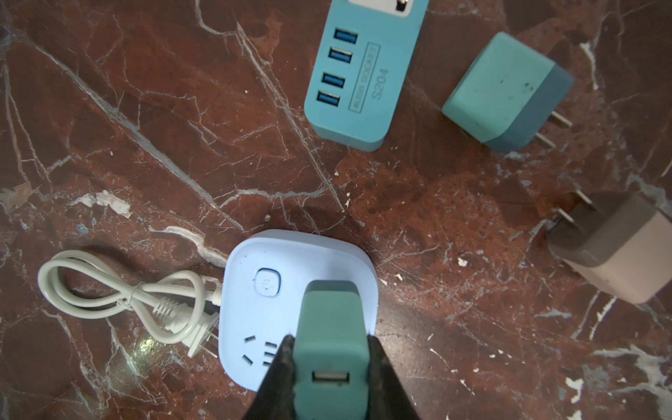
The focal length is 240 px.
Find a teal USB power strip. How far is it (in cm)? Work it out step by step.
Position in the image: (363, 72)
Edge pixels: (318, 51), (404, 78)
Size in pixels = √((404 - 318)² + (78 - 51)²) = 90 px
Real size ≈ 4.9 cm
Distance = focal length × real size / size in pixels = 240 × 4.9 / 90 = 13.1 cm
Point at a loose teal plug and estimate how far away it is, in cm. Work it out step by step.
Position in the image: (505, 95)
Edge pixels: (470, 67), (544, 122)
Size in pixels = √((544 - 470)² + (122 - 67)²) = 92 px
Real size ≈ 4.7 cm
Distance = focal length × real size / size in pixels = 240 × 4.7 / 92 = 12.3 cm
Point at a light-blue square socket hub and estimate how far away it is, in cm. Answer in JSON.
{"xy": [261, 319], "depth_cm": 15.0}
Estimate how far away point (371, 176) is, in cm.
16.2
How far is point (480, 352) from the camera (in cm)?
16.5
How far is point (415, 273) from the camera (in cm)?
16.5
